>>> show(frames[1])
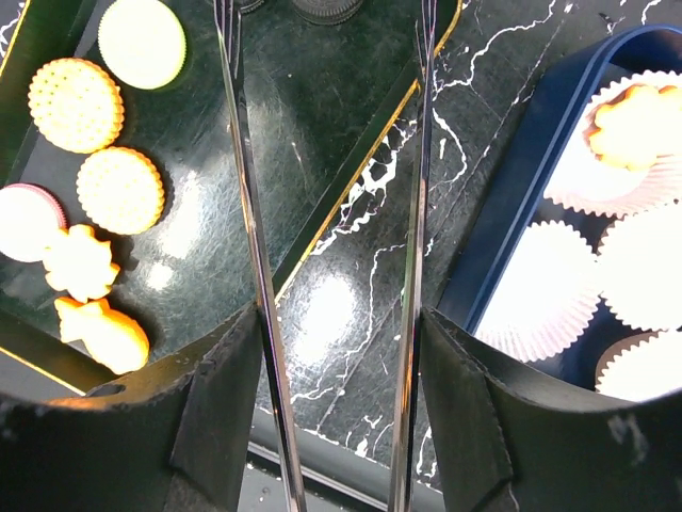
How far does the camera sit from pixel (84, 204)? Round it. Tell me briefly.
I'd say 9 inches.

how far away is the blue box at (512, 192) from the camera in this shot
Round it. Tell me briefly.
I'd say 8 inches.

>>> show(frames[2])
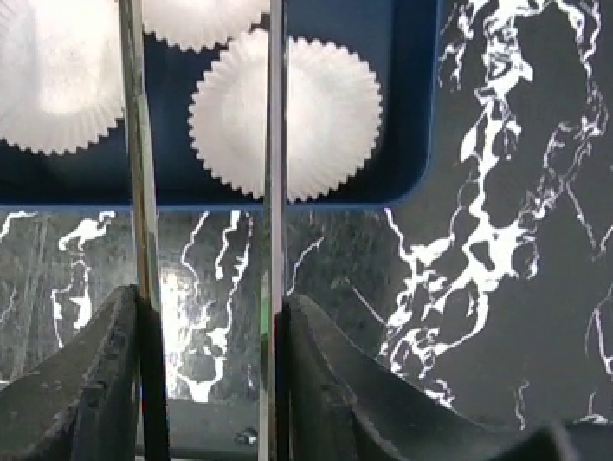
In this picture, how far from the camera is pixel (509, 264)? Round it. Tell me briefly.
The depth is 14 inches.

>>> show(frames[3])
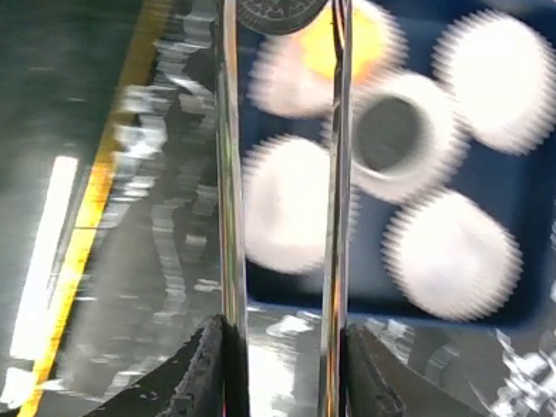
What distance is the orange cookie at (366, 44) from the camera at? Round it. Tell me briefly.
Depth: 13 inches.

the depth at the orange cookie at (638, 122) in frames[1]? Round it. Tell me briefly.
It's roughly 8 inches from the lens.

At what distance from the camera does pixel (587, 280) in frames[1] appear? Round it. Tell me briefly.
Pixel (587, 280) in frames[1] sits about 9 inches away.

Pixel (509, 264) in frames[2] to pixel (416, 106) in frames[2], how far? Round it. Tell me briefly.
Approximately 4 inches.

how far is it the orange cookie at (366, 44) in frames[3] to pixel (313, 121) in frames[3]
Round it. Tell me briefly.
It comes to 2 inches.

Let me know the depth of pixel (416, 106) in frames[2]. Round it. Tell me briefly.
11 inches.

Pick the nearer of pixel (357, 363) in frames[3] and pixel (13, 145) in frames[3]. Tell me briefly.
Pixel (357, 363) in frames[3] is nearer.

